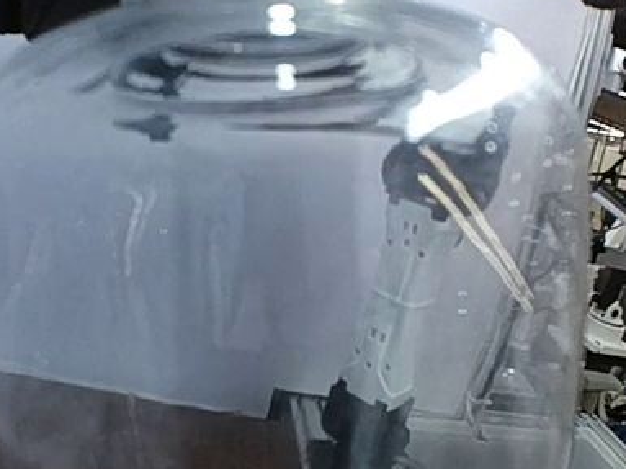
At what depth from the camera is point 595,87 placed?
0.677 m

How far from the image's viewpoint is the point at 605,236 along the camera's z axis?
76.5cm

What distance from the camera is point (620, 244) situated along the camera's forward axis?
2.514ft

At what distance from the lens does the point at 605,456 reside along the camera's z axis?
2.453ft

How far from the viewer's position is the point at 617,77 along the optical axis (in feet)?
2.208

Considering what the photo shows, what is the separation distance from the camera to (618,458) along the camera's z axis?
2.458ft
